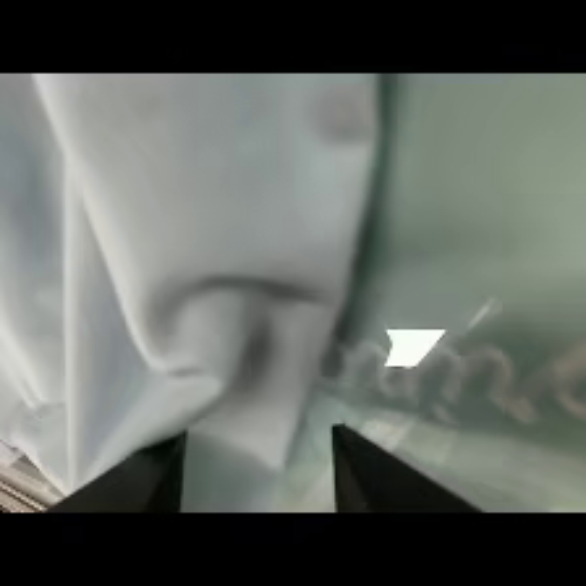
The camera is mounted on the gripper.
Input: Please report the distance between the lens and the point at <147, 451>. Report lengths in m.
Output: 0.168 metres
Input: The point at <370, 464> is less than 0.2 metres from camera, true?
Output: Yes
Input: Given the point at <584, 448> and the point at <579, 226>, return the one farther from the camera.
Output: The point at <584, 448>
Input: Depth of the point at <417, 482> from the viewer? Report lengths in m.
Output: 0.148 metres
